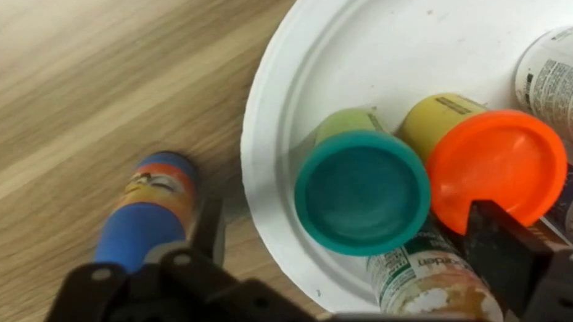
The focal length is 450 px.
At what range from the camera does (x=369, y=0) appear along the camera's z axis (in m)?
0.185

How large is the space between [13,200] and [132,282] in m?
0.154

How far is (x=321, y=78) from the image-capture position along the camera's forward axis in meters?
0.203

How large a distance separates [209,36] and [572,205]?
172mm

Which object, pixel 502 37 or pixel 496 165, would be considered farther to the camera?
pixel 502 37

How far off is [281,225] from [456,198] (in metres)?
0.080

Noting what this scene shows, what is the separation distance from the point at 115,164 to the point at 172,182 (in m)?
0.045

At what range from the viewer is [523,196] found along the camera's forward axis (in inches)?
7.02

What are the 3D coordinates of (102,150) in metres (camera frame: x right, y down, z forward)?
(-0.090, -0.005, 0.217)

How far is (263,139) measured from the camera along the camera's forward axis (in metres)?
0.199

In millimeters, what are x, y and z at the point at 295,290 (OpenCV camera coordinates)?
(5, 74, 260)

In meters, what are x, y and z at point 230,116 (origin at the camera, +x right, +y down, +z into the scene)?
(-0.027, -0.021, 0.214)

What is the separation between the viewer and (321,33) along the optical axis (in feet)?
0.605

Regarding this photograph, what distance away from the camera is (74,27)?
193mm

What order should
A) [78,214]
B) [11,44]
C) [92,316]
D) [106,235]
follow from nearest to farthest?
[92,316] < [106,235] < [11,44] < [78,214]

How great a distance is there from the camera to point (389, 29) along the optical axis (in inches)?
7.90

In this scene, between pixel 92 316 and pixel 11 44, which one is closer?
pixel 92 316

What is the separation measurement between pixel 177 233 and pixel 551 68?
0.162 meters

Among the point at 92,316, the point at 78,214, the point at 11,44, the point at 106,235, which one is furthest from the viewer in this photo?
the point at 78,214

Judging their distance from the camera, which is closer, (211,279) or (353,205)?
(211,279)

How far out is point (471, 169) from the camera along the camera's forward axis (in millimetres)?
173

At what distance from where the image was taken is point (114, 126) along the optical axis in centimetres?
21.3

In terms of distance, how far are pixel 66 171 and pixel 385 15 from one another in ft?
0.554
